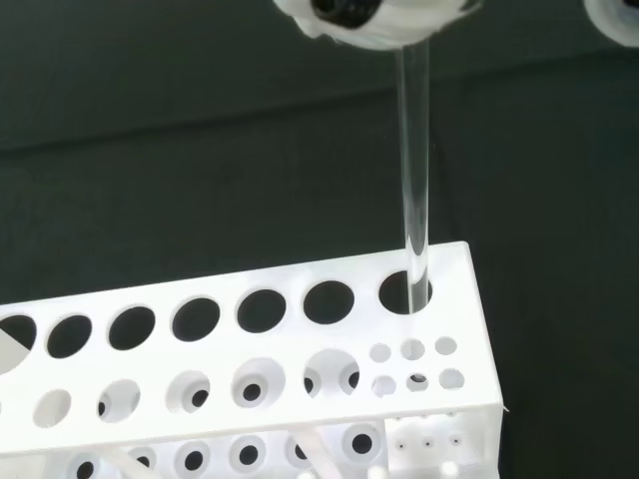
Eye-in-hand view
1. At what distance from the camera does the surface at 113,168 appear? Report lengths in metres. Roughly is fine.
It's 0.46 metres away.
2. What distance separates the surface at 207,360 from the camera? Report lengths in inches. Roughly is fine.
Around 10 inches.
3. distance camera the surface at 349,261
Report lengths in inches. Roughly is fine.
I'd say 10 inches.
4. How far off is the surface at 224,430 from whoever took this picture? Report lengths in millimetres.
The surface at 224,430 sits about 232 millimetres away.
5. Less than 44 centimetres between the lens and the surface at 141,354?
yes
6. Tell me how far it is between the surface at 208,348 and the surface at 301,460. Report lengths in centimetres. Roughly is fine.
approx 9 centimetres
